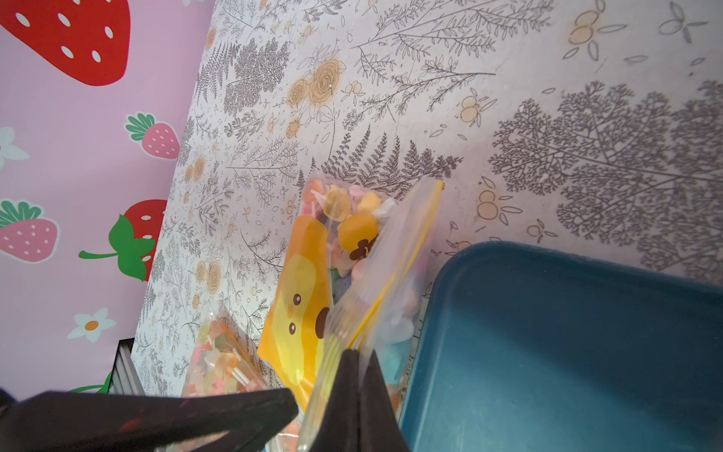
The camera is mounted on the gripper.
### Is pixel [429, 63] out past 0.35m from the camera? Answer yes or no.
No

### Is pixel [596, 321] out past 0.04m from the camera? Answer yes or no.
Yes

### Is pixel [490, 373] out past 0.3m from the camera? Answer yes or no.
No

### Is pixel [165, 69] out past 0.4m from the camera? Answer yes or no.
Yes

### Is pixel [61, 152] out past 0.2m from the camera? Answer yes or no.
Yes

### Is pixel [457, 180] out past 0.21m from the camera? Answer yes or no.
No

